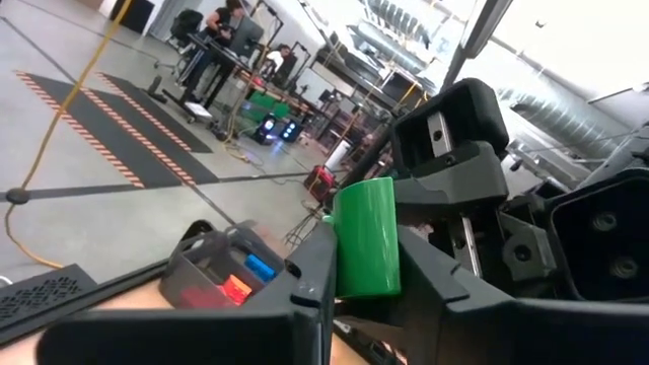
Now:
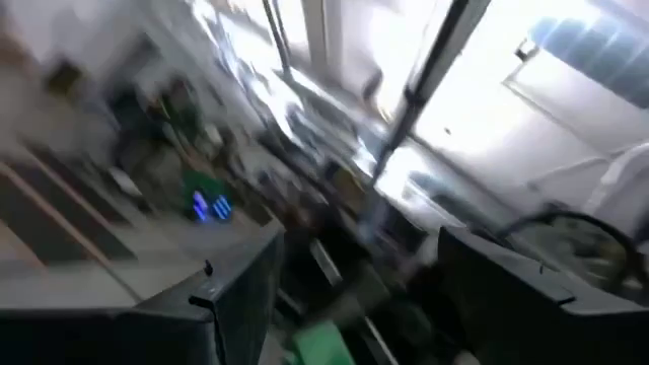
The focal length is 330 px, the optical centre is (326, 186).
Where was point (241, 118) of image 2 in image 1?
[300, 33]
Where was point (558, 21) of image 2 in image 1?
out of view
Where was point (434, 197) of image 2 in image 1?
[517, 107]
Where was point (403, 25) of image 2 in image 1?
out of view
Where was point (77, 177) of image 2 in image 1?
[157, 108]
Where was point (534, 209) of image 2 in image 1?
[646, 116]
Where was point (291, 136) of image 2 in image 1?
[353, 51]
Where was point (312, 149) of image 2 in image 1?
[377, 64]
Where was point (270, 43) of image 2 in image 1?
out of view
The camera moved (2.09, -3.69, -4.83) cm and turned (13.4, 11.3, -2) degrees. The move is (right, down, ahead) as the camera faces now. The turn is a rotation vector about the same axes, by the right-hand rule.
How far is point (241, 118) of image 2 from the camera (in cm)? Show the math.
In image 1: (300, 33)
Lens distortion: small
Corrected for the turn = (300, 33) rotated by (-13.4, -11.3, 2) degrees = (241, 114)
Shift in y = 114 - 118 = -4 px, too small to triangulate
Estimated depth ≈ 545.5 cm
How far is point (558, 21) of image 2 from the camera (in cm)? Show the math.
In image 1: out of view, so can't triangulate
Estimated depth ≈ 203.4 cm
